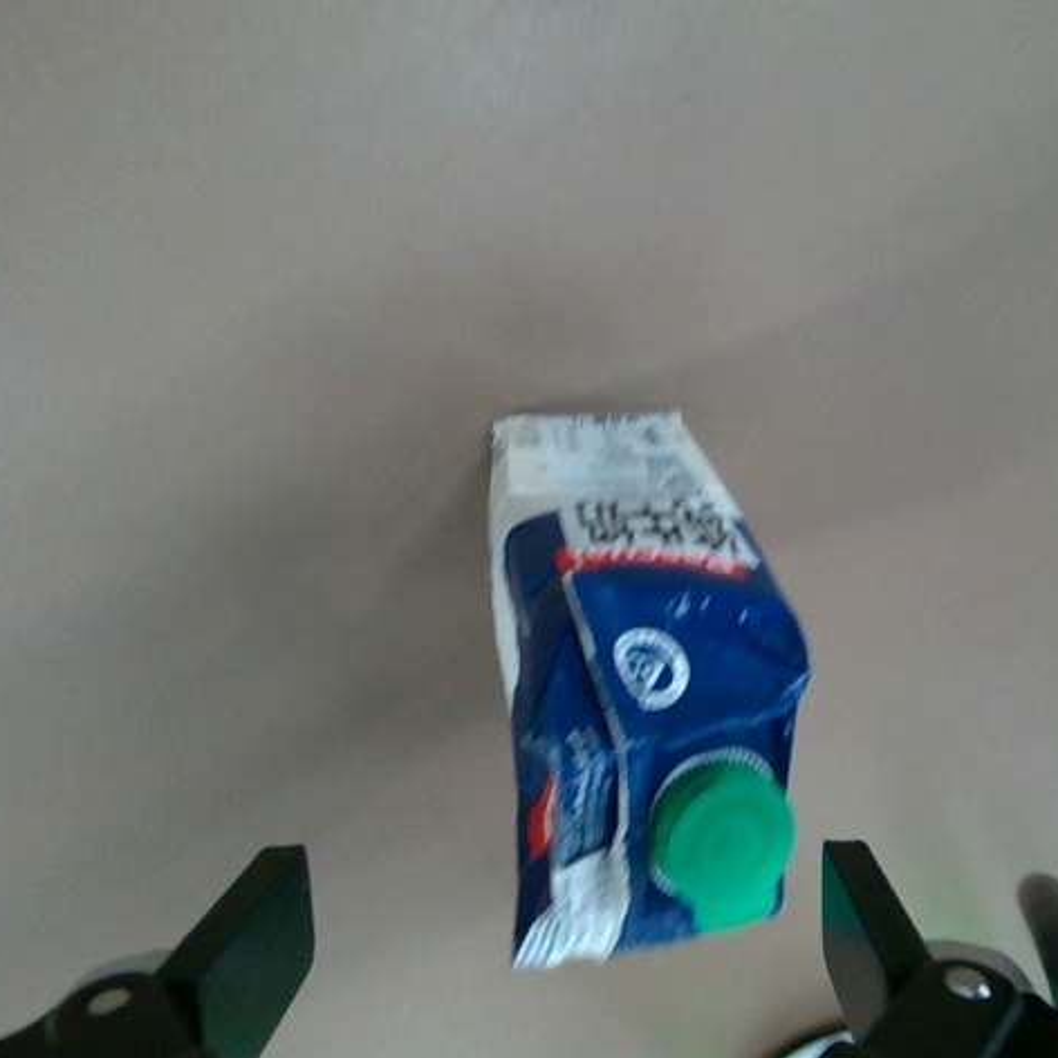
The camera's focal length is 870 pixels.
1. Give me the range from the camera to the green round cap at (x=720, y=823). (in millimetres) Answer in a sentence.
Along the camera's viewing axis, the green round cap at (x=720, y=823) is 183 mm out.
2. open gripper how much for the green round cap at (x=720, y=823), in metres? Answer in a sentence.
The real-world width of the green round cap at (x=720, y=823) is close to 0.032 m.
